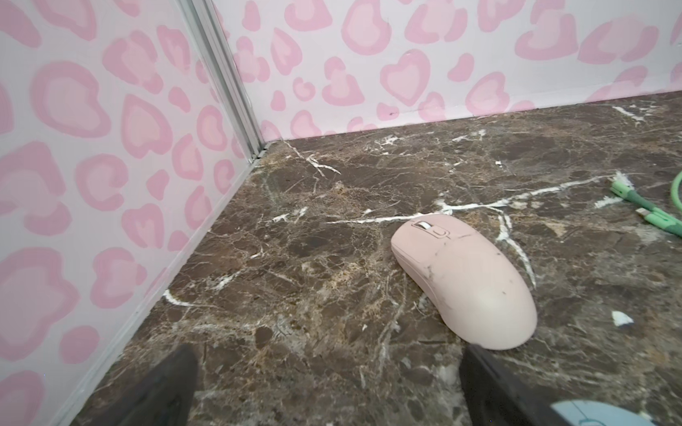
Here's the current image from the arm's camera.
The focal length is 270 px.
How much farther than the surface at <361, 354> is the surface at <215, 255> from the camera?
about 10.6cm

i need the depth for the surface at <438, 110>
about 43.8cm

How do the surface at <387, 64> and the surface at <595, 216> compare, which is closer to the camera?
the surface at <595, 216>

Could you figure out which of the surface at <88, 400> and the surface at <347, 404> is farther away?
the surface at <88, 400>

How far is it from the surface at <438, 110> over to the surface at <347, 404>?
about 40.3cm

